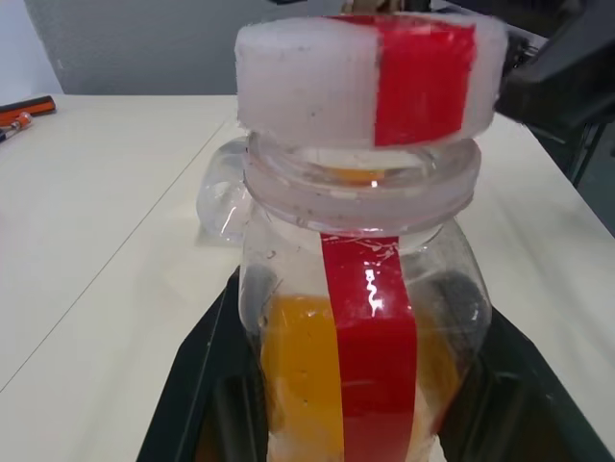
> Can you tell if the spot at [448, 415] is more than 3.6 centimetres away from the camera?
Yep
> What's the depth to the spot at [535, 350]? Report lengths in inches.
Its depth is about 2.6 inches.
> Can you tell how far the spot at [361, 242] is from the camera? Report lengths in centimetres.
Depth: 6.2 centimetres.
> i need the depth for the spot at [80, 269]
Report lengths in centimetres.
It's 28.8 centimetres away.
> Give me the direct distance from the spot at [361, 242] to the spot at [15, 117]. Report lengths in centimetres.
Around 66.3 centimetres, point to point.
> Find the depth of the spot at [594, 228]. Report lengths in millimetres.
301 millimetres or so.
